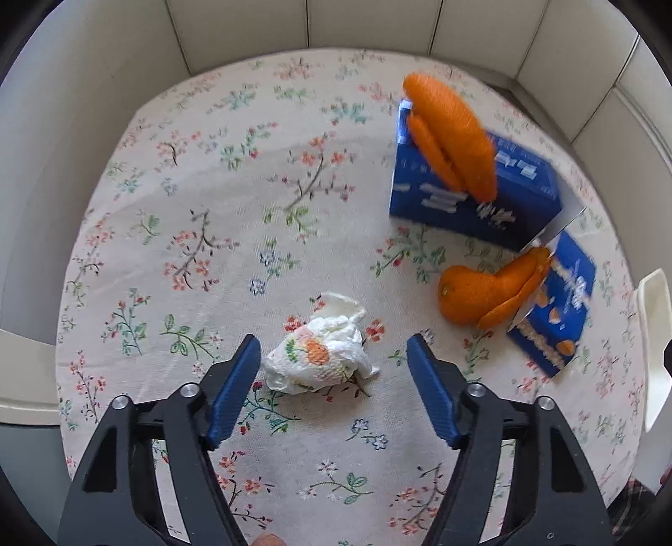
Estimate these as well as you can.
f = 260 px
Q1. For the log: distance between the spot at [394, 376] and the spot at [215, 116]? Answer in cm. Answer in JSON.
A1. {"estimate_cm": 24.9}

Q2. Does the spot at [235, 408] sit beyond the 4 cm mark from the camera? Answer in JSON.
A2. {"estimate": true}

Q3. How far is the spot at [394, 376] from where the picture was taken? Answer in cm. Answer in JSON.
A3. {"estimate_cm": 12.9}

